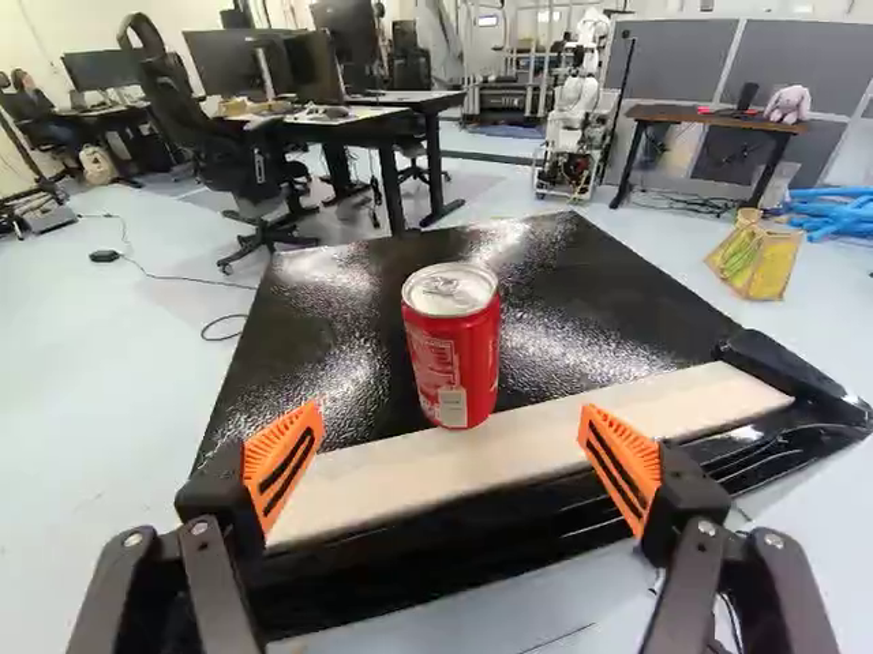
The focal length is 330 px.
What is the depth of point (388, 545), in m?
0.189
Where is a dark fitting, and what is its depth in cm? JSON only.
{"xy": [778, 363], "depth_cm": 24.8}
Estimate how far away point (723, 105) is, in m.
2.343
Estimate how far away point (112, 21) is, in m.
3.474
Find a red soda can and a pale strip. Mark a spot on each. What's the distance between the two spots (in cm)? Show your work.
Red soda can: pixel (453, 348), depth ≈ 17.7 cm
Pale strip: pixel (397, 474), depth ≈ 21.2 cm
Gap across the image ≈ 9.1 cm
Depth gap = 21.2 - 17.7 = 3.5 cm
Straight-line distance = √(gap across the image² + depth gap²) = √(9.1² + 3.5²) = 9.7 cm
